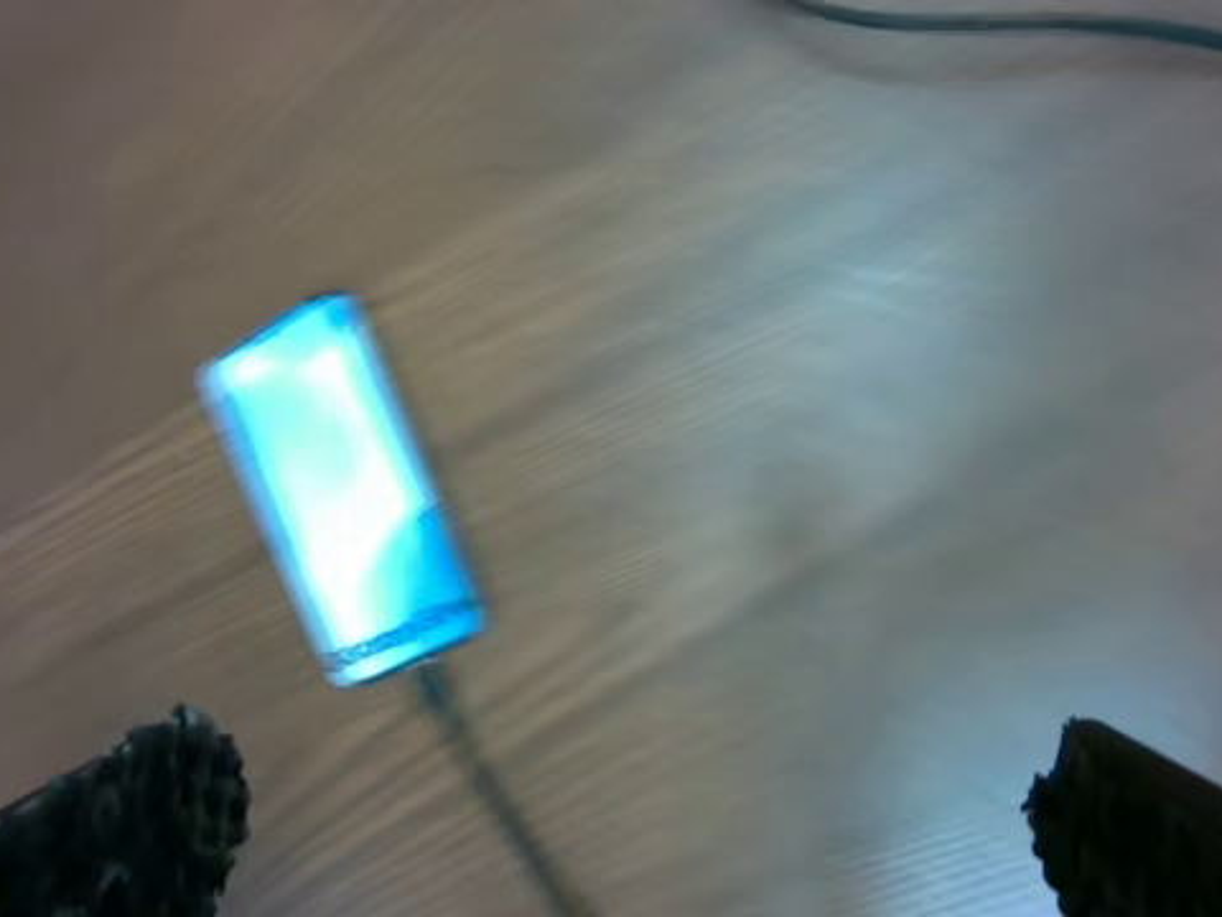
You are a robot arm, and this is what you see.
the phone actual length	0.159 metres
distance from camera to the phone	0.359 metres
